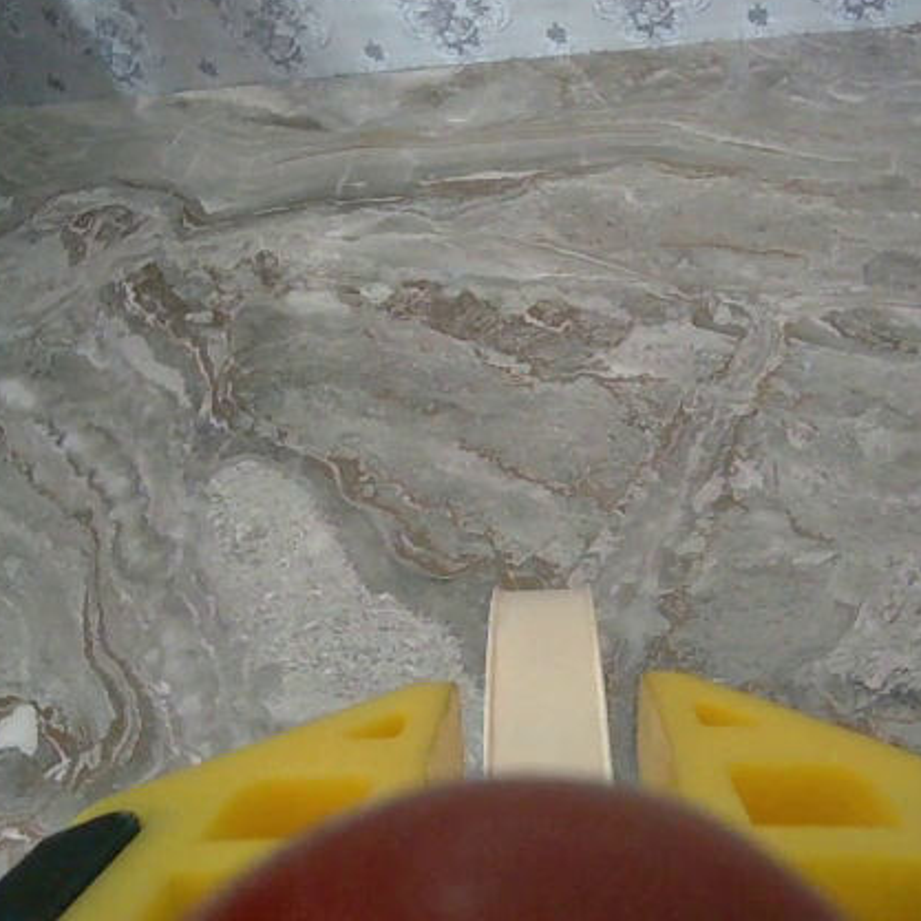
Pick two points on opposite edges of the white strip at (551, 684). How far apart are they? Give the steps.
Real size ~ 2.2 cm
Opposite edges: (487, 684), (604, 684)
Apparent size = 604 - 487 = 117 px
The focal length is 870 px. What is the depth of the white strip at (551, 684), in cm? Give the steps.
Depth = focal length * real size / apparent size = 870 * 2.2 / 117 = 16.4 cm
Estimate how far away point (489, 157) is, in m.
0.474
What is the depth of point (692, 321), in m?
0.379
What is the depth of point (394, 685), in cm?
30.2
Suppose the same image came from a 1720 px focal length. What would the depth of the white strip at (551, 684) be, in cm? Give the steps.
Depth = focal length * real size / apparent size = 1720 * 2.2 / 117 = 32.3 cm
